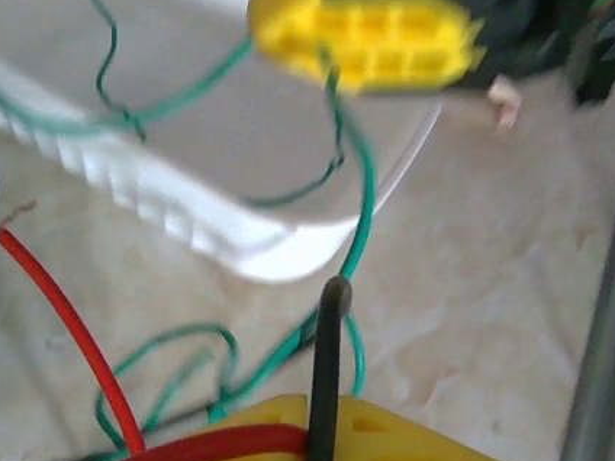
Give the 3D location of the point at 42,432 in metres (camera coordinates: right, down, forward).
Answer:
(-0.102, 0.078, 0.220)

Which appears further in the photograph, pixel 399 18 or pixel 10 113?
pixel 10 113

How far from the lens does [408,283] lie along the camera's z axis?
0.302m

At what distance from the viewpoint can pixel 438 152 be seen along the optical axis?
36.9cm

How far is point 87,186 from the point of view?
29.1 cm

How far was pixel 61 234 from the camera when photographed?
0.891ft

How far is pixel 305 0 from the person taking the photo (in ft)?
0.462

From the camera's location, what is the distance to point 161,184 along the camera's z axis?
0.238 meters

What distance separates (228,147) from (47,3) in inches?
5.46

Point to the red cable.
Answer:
(190,450)

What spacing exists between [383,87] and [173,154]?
6.81 inches

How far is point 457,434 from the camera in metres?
0.258

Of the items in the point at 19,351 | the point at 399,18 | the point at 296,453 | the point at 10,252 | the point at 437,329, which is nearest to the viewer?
the point at 296,453

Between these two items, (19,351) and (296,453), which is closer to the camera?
(296,453)

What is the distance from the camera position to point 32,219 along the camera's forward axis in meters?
0.272

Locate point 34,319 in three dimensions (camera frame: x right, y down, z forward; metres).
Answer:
(-0.117, 0.038, 0.244)

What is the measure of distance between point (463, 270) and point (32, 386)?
0.219m

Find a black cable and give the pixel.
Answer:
[328,360]

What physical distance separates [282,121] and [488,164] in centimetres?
13.9
